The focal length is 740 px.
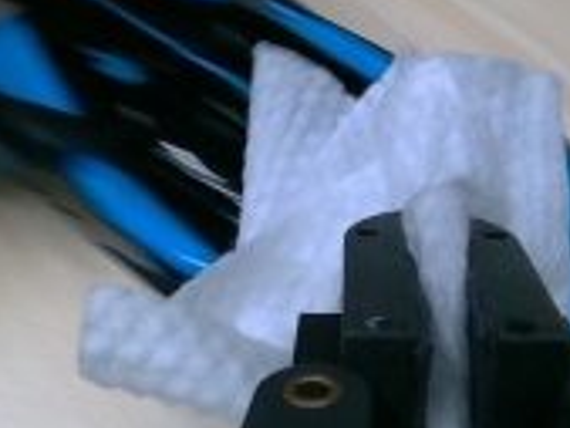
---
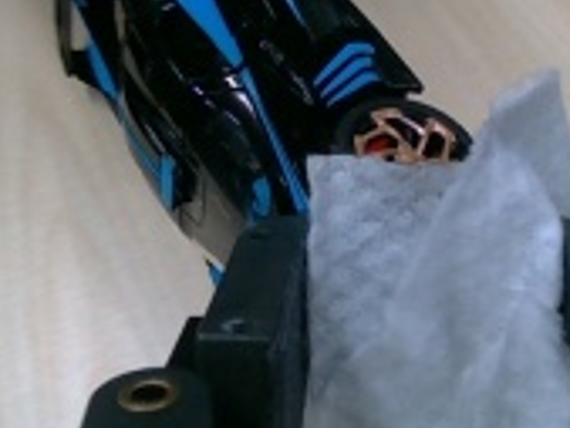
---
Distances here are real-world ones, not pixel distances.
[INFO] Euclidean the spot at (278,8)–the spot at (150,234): 6.8cm
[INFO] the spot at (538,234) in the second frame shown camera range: 8.7cm
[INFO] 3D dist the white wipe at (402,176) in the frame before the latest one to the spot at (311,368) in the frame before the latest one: 3.2cm
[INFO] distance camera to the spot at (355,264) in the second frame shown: 9.4cm
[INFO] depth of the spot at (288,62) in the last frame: 13.2cm
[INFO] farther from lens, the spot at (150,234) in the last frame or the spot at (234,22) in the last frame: the spot at (150,234) in the last frame
